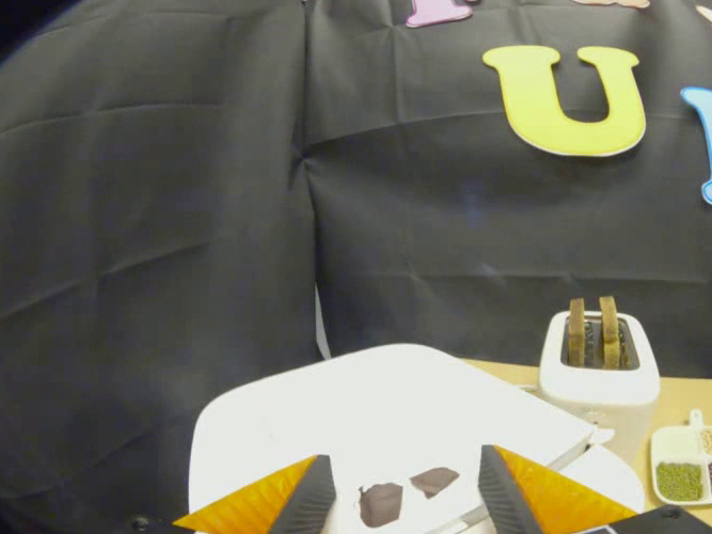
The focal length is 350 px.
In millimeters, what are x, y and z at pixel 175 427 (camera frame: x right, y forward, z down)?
(-347, 502, 317)

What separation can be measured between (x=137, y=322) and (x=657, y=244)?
843 millimetres

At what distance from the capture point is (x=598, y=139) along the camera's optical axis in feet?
1.241

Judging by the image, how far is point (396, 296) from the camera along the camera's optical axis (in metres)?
0.694

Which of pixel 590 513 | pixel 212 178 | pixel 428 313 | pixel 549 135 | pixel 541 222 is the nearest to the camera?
pixel 590 513

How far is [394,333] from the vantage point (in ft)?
2.368

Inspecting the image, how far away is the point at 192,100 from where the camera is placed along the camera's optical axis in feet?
1.717

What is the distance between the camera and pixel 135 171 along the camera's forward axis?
18.31 inches

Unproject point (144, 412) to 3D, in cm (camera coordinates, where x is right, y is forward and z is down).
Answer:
(-38.3, 46.3, 26.7)

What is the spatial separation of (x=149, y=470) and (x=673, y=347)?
3.312ft

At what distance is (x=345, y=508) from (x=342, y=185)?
25.79 inches

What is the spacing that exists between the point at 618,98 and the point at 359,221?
0.548 meters

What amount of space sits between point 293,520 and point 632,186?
568 mm

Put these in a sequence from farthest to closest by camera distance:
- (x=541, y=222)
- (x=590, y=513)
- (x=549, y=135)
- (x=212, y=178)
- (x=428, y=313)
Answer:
1. (x=428, y=313)
2. (x=212, y=178)
3. (x=541, y=222)
4. (x=549, y=135)
5. (x=590, y=513)

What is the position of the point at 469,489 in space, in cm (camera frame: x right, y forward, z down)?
(4.7, 11.2, 10.9)

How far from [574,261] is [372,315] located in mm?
438

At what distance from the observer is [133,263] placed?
0.476 metres

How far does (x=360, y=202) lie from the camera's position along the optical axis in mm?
677

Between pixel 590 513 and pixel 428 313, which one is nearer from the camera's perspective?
pixel 590 513

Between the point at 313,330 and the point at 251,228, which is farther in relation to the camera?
the point at 313,330

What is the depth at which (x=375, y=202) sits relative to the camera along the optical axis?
66.1 cm

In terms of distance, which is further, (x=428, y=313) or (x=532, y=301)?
(x=428, y=313)

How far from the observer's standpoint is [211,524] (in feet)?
0.224
